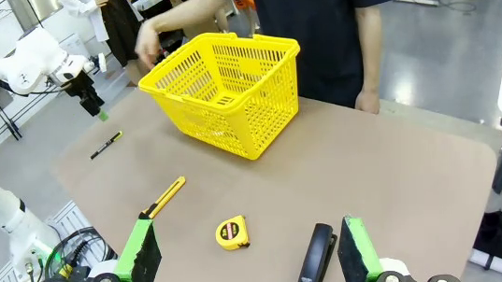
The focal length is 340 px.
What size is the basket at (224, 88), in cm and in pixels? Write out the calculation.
Actual size ~ 37.3 cm
Edges: (143, 90), (297, 100)
Size in pixels = sqrt((297 - 143)**2 + (100 - 90)**2) = 154 px
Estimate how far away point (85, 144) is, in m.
1.071
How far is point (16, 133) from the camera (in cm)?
333.4
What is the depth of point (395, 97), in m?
2.141
